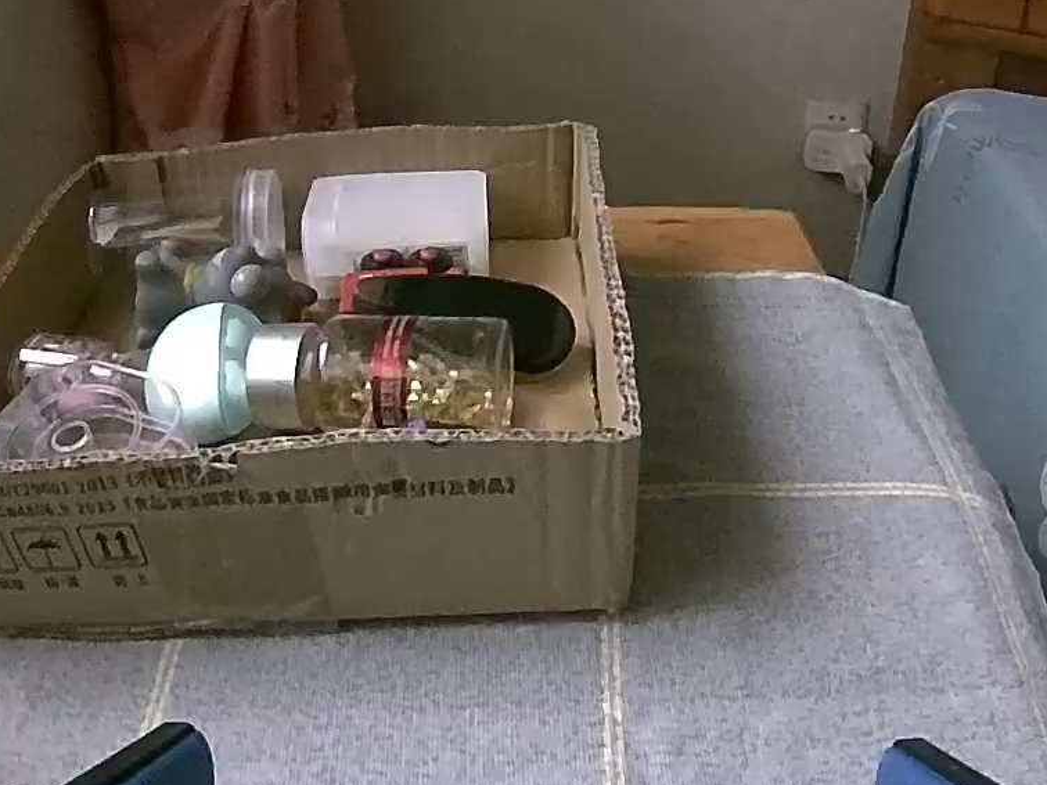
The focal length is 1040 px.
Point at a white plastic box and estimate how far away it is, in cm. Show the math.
Pixel: (395, 216)
Endpoints: (301, 238), (489, 226)
Size in pixels = sqrt((489 - 301)^2 + (238 - 226)^2) = 188 px
Physical size: about 8.4 cm
Distance = focal length * physical size / size in pixels = 1040 * 8.4 / 188 = 46.5 cm
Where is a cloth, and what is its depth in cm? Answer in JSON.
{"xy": [612, 686], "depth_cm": 32.3}
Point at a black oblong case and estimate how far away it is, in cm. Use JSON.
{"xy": [485, 299], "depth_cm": 39.3}
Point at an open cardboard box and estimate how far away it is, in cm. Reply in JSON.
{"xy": [305, 543], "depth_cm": 30.6}
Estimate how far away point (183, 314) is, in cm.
38.7
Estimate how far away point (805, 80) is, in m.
1.253
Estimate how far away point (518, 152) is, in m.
0.475
